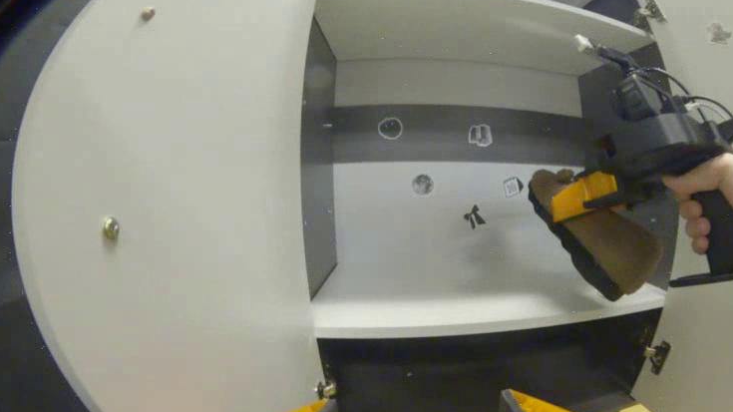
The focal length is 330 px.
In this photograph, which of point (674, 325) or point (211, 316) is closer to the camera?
point (211, 316)

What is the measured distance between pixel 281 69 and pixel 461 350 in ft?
1.649

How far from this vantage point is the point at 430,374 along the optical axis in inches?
16.55

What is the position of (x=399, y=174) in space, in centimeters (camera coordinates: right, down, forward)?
(4.8, -5.4, 46.9)

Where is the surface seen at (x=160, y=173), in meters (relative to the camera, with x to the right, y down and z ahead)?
(-0.083, -0.017, 0.107)

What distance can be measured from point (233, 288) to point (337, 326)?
138mm

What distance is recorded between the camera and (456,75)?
0.456m

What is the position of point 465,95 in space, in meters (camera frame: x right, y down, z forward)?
(0.147, -0.202, 0.456)

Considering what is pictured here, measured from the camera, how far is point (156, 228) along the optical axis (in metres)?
0.104

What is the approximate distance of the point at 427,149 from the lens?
46.4 cm

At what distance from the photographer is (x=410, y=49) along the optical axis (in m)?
0.427

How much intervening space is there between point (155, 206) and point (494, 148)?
0.454 meters

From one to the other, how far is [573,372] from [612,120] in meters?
0.445

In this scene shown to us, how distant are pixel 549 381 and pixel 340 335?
1.116ft

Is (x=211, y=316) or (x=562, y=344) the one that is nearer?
(x=211, y=316)

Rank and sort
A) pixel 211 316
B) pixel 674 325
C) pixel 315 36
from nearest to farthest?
1. pixel 211 316
2. pixel 674 325
3. pixel 315 36

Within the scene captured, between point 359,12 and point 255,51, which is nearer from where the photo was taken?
point 255,51

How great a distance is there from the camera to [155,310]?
0.096 meters

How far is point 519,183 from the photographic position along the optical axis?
1.466 ft

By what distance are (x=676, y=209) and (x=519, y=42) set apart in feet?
1.060

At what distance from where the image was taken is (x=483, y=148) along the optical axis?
1.490ft

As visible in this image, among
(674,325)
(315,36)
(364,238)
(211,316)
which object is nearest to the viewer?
(211,316)

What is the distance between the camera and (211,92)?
13.8 centimetres
